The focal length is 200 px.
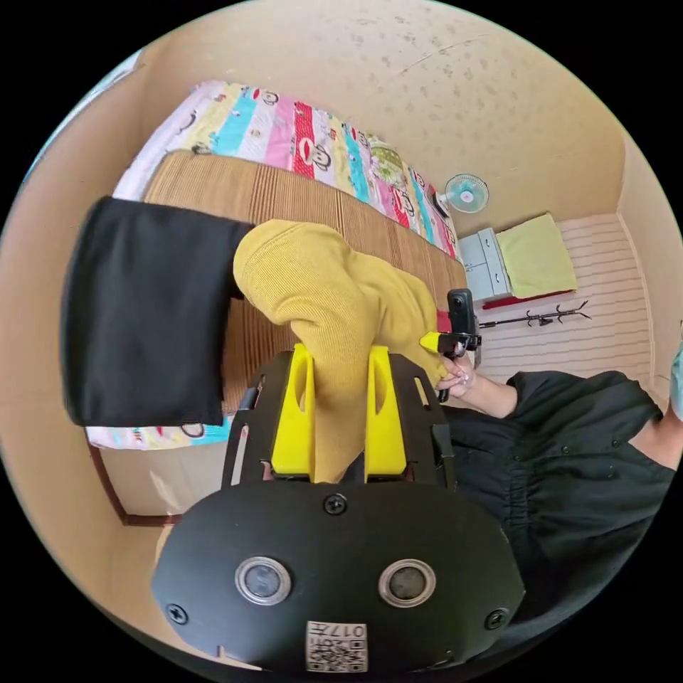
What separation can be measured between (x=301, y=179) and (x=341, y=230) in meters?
0.369

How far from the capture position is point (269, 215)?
0.723m

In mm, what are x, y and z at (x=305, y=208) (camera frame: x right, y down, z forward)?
(-198, -698, 833)

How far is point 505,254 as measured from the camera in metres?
2.596

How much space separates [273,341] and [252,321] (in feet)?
0.357

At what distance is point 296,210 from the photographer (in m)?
0.802

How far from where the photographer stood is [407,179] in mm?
1560

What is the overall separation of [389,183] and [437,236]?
73.4 cm

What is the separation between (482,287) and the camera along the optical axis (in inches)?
112.93

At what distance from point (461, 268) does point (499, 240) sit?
1841mm

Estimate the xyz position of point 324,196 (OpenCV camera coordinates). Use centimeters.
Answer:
(-11.5, -84.3, 90.8)

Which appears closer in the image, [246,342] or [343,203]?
[246,342]

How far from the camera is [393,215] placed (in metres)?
1.323

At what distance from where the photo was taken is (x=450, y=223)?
2.036 meters

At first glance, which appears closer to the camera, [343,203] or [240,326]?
[240,326]

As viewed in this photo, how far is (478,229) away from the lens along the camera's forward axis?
107.11 inches

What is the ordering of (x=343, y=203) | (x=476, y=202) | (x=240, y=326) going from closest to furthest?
(x=240, y=326), (x=343, y=203), (x=476, y=202)

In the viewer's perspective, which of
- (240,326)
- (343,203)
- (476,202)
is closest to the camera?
(240,326)

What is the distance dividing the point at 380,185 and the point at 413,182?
28.50 inches

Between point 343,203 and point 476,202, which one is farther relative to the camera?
point 476,202

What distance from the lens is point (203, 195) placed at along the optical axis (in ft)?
1.775

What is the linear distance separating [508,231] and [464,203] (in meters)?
1.751

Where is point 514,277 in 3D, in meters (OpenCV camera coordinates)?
(2.890, -1.226, 2.556)
